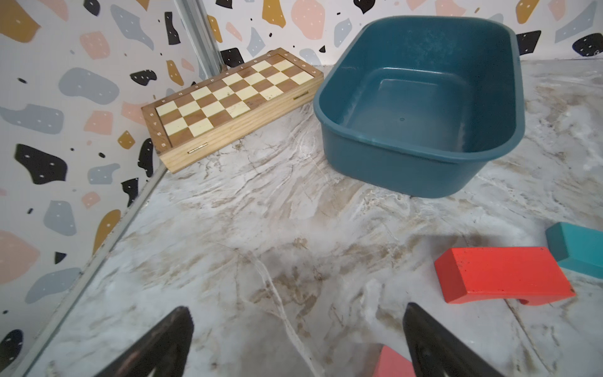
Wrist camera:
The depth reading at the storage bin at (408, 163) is 6.7 in.
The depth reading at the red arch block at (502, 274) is 5.2 in.
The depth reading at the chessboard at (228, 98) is 11.3 in.
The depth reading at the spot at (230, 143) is 11.0 in.
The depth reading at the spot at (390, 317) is 5.9 in.
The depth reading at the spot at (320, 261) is 7.0 in.
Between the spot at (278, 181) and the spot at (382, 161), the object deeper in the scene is the spot at (278, 181).
